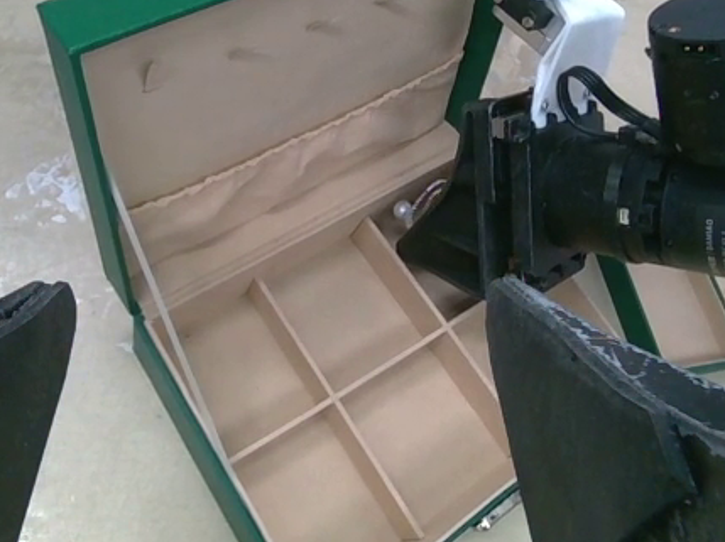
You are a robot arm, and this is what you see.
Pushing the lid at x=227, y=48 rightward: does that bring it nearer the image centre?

yes

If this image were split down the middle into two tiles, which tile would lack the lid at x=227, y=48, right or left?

right

